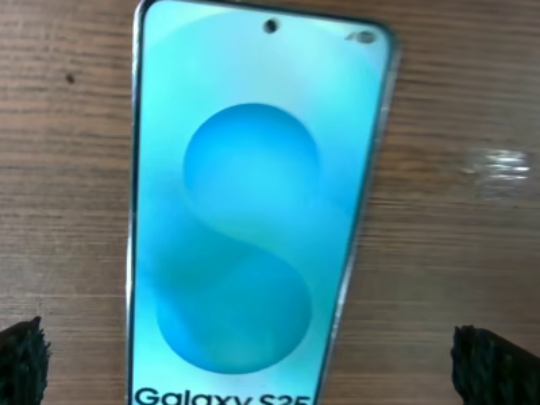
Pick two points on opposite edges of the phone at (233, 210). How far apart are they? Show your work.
Real size: about 7.0 cm
Endpoints: (130, 206), (358, 217)
Apparent size = sqrt((358 - 130)^2 + (217 - 206)^2) = 228 px
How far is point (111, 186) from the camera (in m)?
0.136
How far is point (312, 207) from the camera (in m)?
0.135
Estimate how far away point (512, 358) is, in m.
0.079
